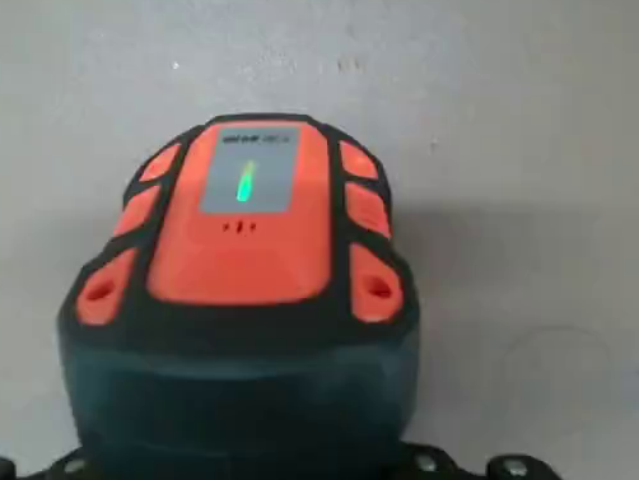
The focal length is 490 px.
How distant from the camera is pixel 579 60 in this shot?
16.6 centimetres

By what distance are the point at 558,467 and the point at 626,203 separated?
103 mm

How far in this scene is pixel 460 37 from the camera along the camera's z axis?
0.164m

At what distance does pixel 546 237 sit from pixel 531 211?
1.1 centimetres

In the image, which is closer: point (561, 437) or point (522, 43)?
point (522, 43)

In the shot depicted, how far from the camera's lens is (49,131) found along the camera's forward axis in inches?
6.55

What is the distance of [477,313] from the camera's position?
0.180 metres

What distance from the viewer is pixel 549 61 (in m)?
0.166

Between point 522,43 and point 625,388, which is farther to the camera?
point 625,388

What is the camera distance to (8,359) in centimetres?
18.0

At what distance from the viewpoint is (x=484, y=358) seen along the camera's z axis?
0.183 m

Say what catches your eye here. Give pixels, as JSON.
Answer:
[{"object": "barcode scanner", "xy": [247, 217]}]

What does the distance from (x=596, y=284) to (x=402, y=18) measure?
0.379 ft

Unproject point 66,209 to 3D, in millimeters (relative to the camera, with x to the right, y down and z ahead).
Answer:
(-90, -11, 171)

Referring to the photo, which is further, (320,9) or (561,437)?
(561,437)

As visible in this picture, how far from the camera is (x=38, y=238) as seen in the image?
172 millimetres

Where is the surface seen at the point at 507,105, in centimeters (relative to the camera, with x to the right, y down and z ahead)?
(6.3, -4.6, 16.8)

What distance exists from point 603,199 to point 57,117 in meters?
0.191
